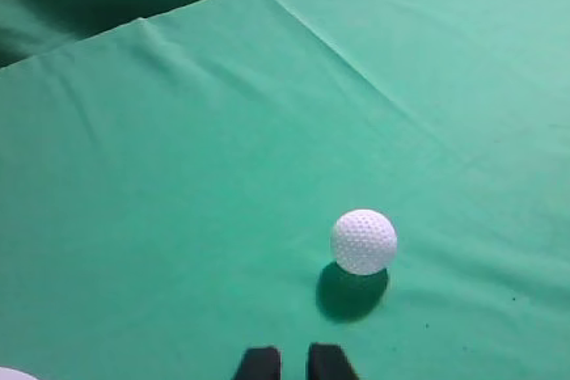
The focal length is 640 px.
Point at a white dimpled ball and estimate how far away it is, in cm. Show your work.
Location: (364, 240)
Opposite edges: (332, 242), (396, 242)
Size in the image = 396 − 332 = 64 px
Physical size ≈ 3.7 cm
Depth = focal length × physical size ÷ size in the image = 640 × 3.7 ÷ 64 = 37.0 cm
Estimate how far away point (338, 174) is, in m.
0.464
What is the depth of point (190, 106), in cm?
54.6
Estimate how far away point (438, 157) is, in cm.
46.2
